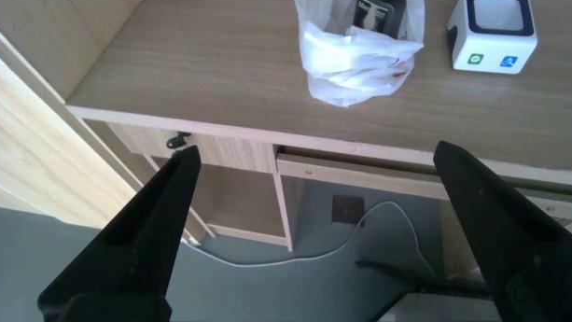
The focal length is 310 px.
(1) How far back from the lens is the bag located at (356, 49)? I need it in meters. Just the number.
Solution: 0.351
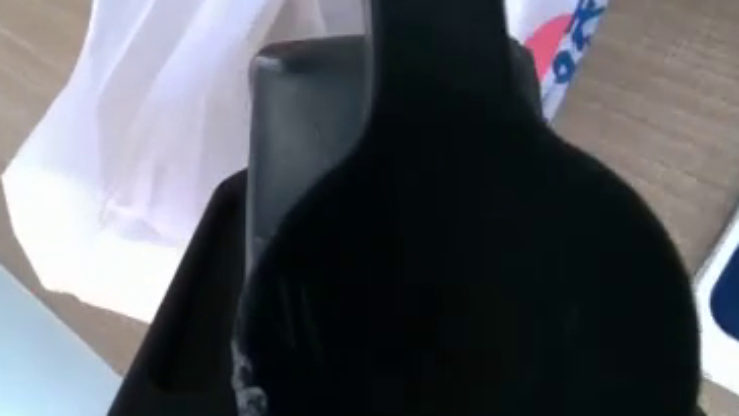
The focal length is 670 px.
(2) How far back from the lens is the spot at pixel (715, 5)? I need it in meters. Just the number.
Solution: 0.233
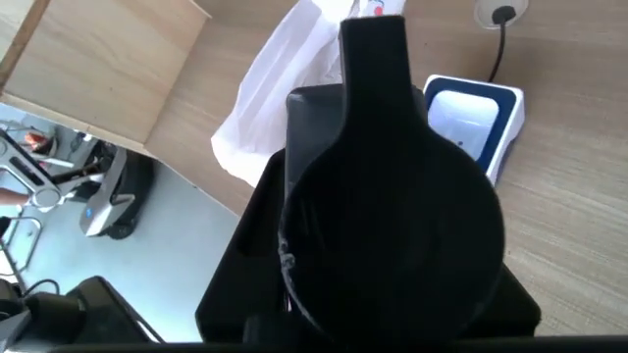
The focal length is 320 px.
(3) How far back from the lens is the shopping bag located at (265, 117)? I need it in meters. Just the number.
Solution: 0.475
